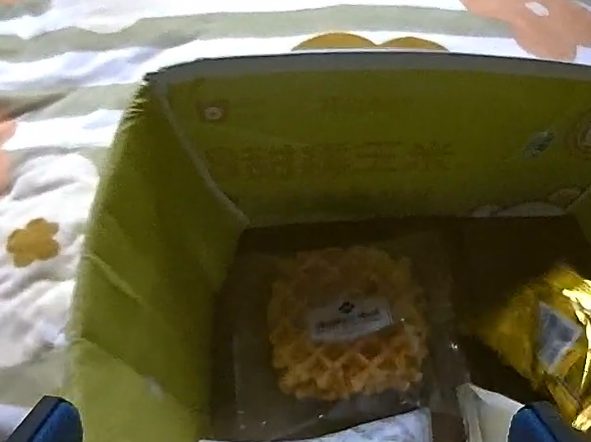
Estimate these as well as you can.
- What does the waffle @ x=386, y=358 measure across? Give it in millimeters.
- 82 millimeters
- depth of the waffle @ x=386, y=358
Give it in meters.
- 0.248 meters
